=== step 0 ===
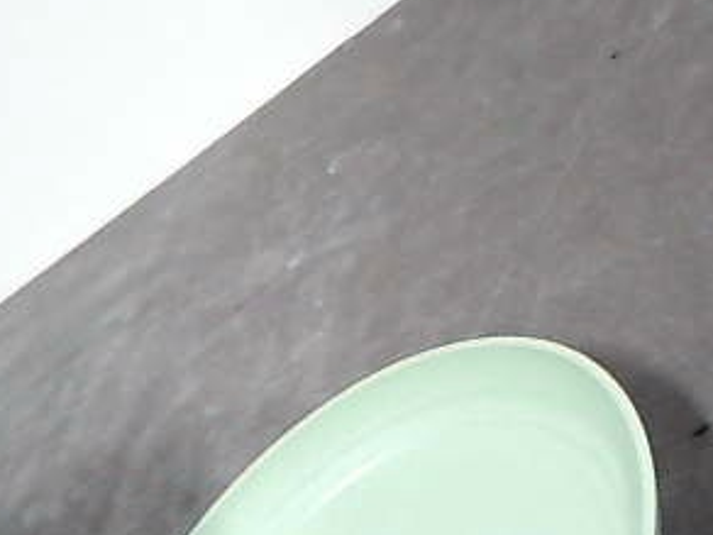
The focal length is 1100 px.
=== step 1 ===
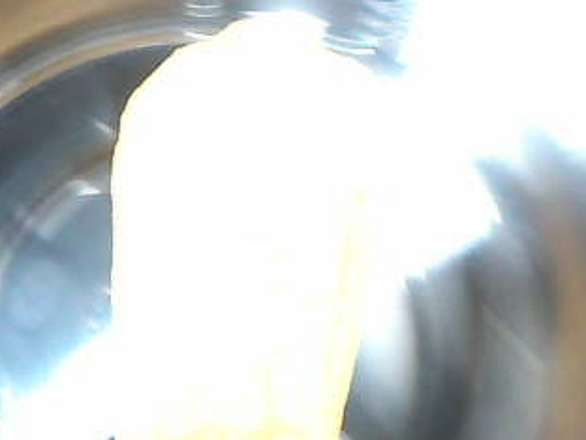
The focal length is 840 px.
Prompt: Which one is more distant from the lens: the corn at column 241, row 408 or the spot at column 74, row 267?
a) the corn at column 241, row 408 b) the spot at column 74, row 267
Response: b

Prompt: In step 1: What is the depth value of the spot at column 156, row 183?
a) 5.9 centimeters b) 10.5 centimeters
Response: b

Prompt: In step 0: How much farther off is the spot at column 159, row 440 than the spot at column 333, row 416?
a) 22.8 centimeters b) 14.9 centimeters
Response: b

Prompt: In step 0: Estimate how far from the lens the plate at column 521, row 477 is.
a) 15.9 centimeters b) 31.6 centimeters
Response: b

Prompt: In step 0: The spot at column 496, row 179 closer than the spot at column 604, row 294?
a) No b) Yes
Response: a

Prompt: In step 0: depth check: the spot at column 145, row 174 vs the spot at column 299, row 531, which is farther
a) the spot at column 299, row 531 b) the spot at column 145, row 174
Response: b

